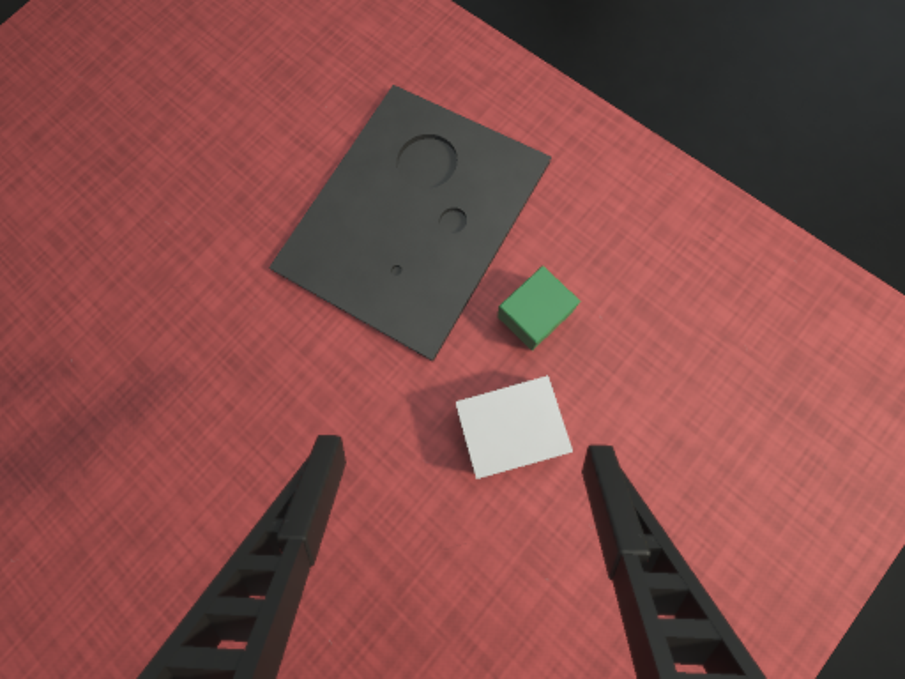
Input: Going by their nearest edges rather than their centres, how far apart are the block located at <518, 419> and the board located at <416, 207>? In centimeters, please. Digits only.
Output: 4.0
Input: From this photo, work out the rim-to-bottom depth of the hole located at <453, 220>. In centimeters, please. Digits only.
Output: 0.5
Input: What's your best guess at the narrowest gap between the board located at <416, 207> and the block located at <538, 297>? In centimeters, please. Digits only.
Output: 2.7
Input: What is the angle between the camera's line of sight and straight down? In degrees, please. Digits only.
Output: 13
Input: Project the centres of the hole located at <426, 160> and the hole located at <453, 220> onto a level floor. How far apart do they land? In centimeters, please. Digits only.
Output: 6.2
